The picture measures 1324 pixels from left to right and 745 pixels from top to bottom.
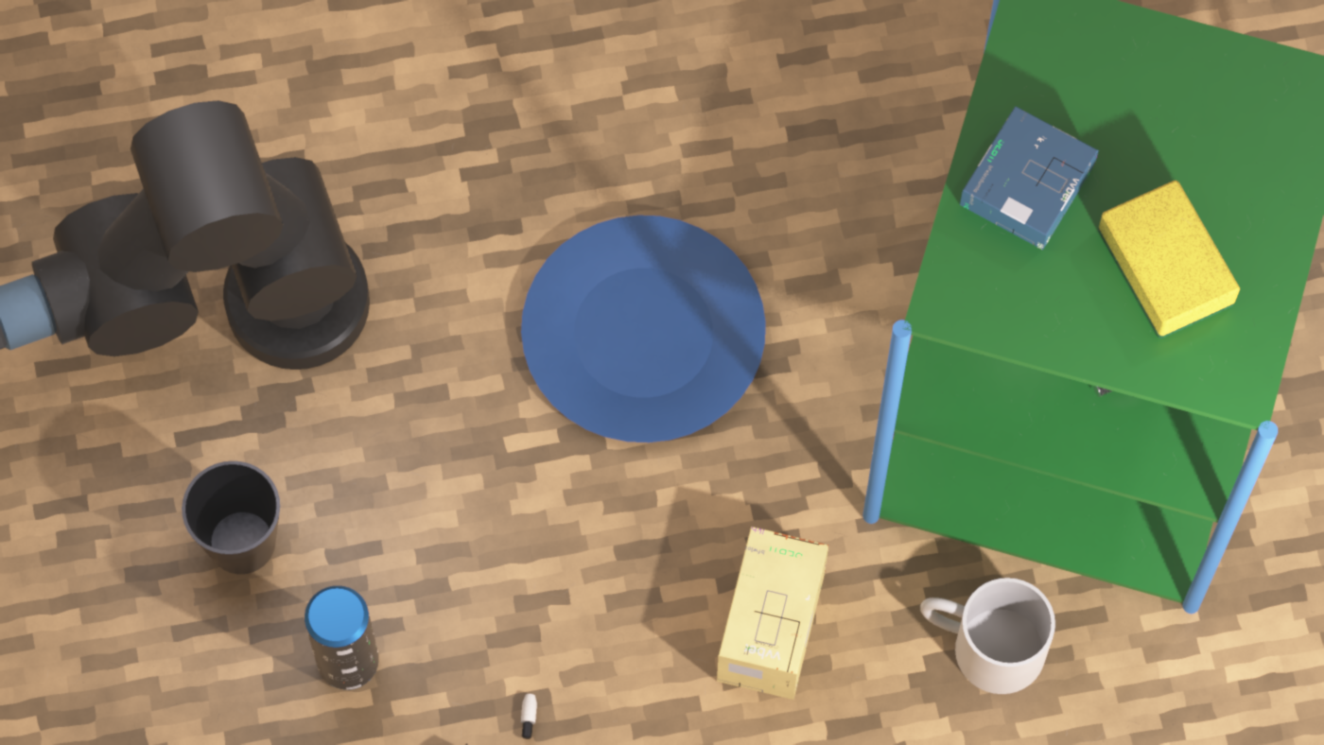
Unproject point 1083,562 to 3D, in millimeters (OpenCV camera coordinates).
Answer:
(362, 163, 3320)

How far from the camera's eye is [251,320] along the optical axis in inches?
132.57

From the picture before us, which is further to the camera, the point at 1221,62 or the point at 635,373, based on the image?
the point at 635,373

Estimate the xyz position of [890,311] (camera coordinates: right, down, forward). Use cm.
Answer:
(20.2, -5.4, 341.0)

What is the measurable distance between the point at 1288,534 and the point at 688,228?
23.23 inches

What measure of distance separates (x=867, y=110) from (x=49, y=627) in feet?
2.824

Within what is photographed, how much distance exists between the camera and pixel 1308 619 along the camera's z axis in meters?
3.310

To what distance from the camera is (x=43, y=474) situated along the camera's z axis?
335.4cm

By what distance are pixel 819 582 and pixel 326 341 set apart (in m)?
0.485

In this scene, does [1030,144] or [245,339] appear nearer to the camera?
[1030,144]

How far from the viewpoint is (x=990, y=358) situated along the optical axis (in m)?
3.152

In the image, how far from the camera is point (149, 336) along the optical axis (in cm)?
326.3

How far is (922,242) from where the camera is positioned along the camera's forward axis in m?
3.433

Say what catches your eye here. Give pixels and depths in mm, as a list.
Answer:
- can (341, 637): 3162 mm
- sponge (1168, 259): 2912 mm

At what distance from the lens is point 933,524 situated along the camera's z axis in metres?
3.332

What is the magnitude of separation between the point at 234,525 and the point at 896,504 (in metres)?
0.572

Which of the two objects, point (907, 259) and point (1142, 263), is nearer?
point (1142, 263)

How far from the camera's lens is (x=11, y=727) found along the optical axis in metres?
3.273
